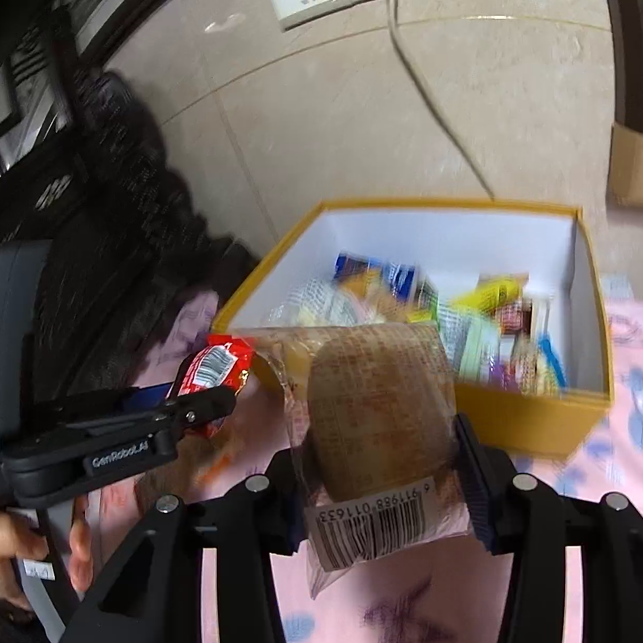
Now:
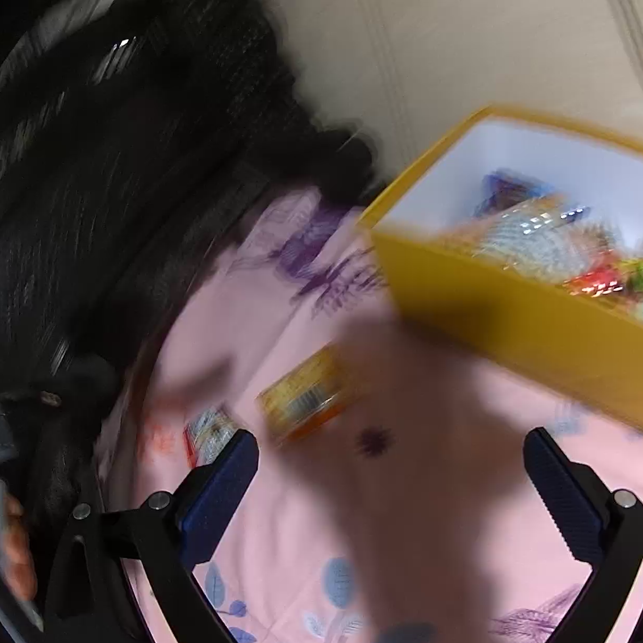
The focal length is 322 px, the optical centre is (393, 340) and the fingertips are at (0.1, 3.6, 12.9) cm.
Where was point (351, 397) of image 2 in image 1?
[234, 455]
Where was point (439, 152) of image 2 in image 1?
[284, 248]
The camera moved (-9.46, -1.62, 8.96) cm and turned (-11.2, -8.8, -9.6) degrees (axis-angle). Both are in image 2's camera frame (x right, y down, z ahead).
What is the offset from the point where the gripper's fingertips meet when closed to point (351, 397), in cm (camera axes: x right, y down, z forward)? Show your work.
Same point in image 1: (234, 455)
Lens distortion: too large to triangulate
Depth by eye ≈ 24.2 cm
Right of the camera = (x − centre x) × depth ÷ focal length = (351 − 393) × 24.2 ÷ 322 = -3.2 cm
Down from the camera = (y − centre y) × depth ÷ focal length = (397 − 340) × 24.2 ÷ 322 = 4.3 cm
Offset = (right, down, depth) − fingertips = (-3.2, 4.3, 24.2) − (0.1, 3.6, 12.9) = (-3.3, 0.7, 11.3) cm
Is that point where the fingertips would close? no
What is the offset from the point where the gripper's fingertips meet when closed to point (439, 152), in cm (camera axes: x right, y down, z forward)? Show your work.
Same point in image 1: (284, 248)
Lens distortion: too large to triangulate
Depth by eye ≈ 23.0 cm
Right of the camera ≈ 3.8 cm
Down from the camera ≈ -15.4 cm
Offset = (right, down, depth) − fingertips = (3.8, -15.4, 23.0) − (0.1, 3.6, 12.9) = (3.7, -19.0, 10.1) cm
Is that point where the fingertips would close? no
